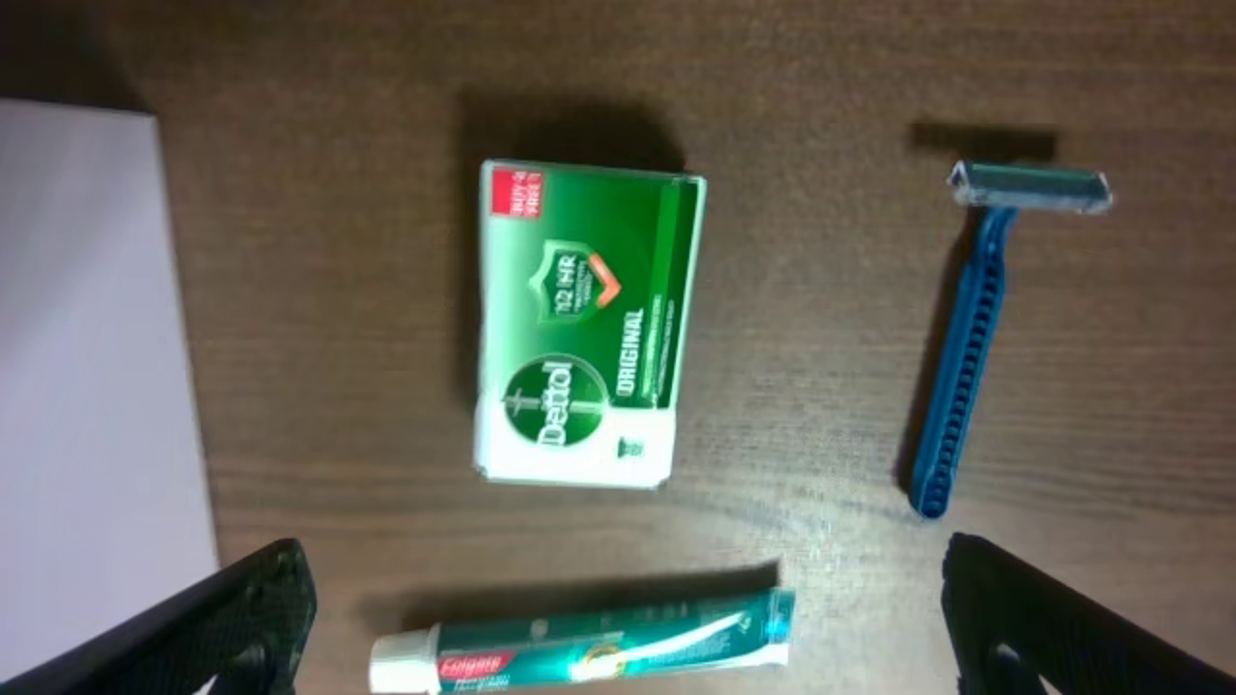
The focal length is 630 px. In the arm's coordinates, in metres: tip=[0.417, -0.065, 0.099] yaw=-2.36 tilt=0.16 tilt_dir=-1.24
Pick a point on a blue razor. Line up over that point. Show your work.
Blue razor: at (1007, 190)
Where the gripper would land: (593, 393)
Gap right in the image ≈ 0.112 m
Gap up in the image ≈ 0.054 m
Image right, in the arm's axes = (cos(yaw), sin(yaw)) = (cos(-2.36), sin(-2.36)) = (-0.710, -0.704)
Image up, in the arm's axes = (-sin(yaw), cos(yaw)) = (0.704, -0.710)
Move = gap right × image right + gap up × image up = 0.112 × (-0.710, -0.704) + 0.054 × (0.704, -0.710) = (-0.042, -0.117) m
Target = tip + move = (0.417, -0.065) + (-0.042, -0.117) = (0.375, -0.182) m
Length of the move = √((-0.042)² + (-0.117)²) = 0.124 m
Lined up already (within 0.02 m)? 0.124 ≥ 0.02, so no
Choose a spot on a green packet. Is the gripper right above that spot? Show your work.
Green packet: at (589, 230)
Where the gripper would land: (593, 393)
Gap right in the image ≈ -0.001 m
Gap up in the image ≈ 0.045 m
Image right, in the arm's axes = (cos(yaw), sin(yaw)) = (cos(-2.36), sin(-2.36)) = (-0.710, -0.704)
Image up, in the arm's axes = (-sin(yaw), cos(yaw)) = (0.704, -0.710)
Move = gap right × image right + gap up × image up = -0.001 × (-0.710, -0.704) + 0.045 × (0.704, -0.710) = (0.032, -0.031) m
Target = tip + move = (0.417, -0.065) + (0.032, -0.031) = (0.449, -0.096) m
Length of the move = √(0.032² + (-0.031)²) = 0.045 m
Lined up (within 0.02 m)? 0.045 ≥ 0.02, so no
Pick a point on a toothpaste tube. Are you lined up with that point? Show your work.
Toothpaste tube: at (719, 634)
Where the gripper would land: (593, 393)
Gap right in the image ≈ 0.043 m
Gap up in the image ≈ -0.095 m
Image right, in the arm's axes = (cos(yaw), sin(yaw)) = (cos(-2.36), sin(-2.36)) = (-0.710, -0.704)
Image up, in the arm's axes = (-sin(yaw), cos(yaw)) = (0.704, -0.710)
Move = gap right × image right + gap up × image up = 0.043 × (-0.710, -0.704) + (-0.095) × (0.704, -0.710) = (-0.097, 0.037) m
Target = tip + move = (0.417, -0.065) + (-0.097, 0.037) = (0.320, -0.028) m
Length of the move = √((-0.097)² + 0.037²) = 0.104 m
Lined up (within 0.02 m)? 0.104 ≥ 0.02, so no
